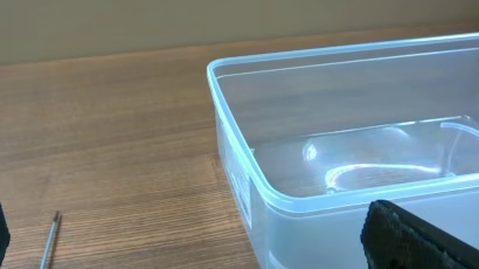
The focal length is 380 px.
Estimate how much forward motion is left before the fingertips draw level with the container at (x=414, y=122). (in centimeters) 27.2
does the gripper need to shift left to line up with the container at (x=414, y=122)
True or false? false
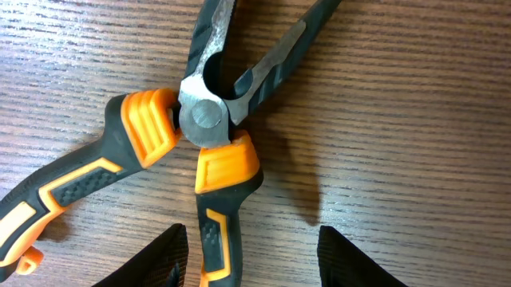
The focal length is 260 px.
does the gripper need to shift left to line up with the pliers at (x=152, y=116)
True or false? true
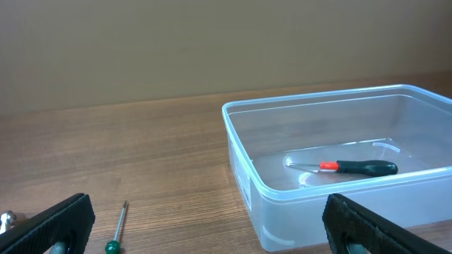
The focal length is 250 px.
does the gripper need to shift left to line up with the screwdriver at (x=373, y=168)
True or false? false
